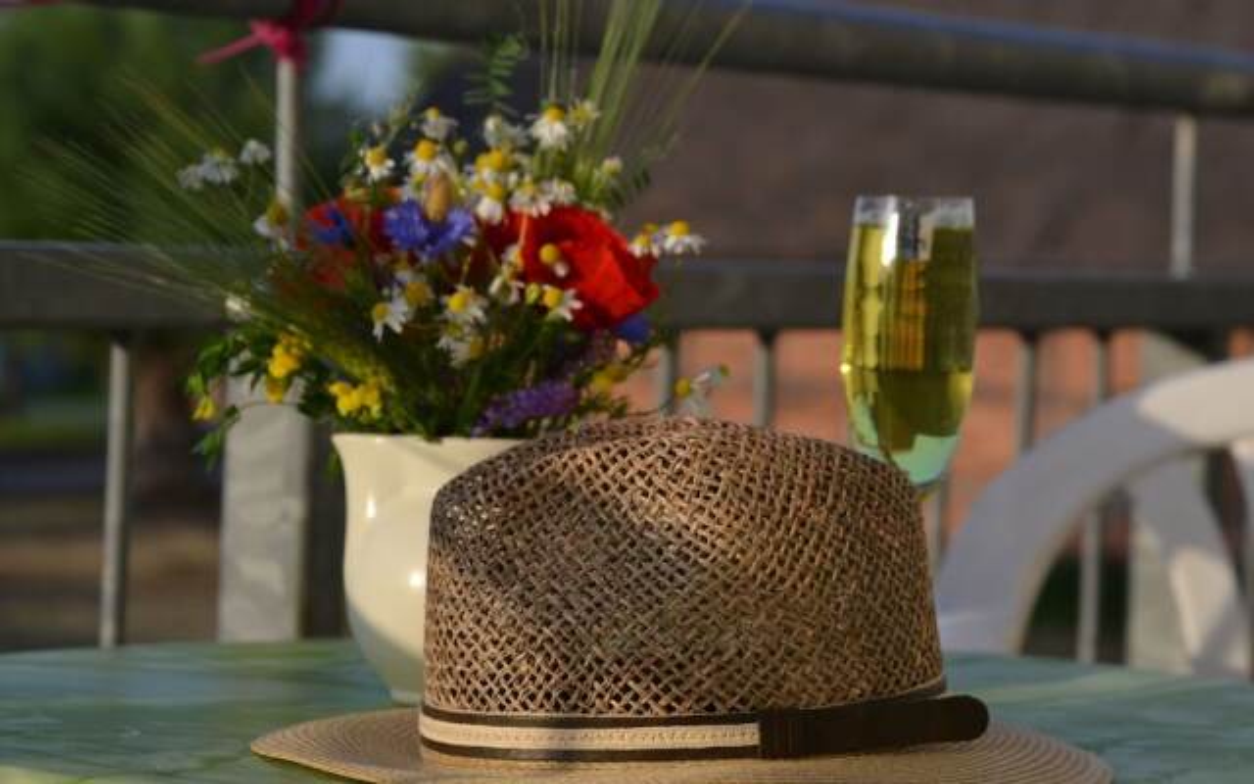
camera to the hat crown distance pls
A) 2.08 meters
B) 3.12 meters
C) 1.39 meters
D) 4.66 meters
C)
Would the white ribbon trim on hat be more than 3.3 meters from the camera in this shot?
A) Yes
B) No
B)
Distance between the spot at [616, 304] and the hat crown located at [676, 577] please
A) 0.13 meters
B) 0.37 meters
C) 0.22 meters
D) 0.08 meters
C)
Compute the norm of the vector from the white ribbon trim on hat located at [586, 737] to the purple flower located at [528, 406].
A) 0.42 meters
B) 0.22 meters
B)
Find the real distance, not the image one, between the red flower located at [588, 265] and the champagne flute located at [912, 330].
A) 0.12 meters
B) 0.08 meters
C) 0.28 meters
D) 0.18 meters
D)
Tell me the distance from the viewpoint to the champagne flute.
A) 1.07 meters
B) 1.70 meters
B)
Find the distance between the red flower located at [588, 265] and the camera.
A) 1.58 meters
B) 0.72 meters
A)
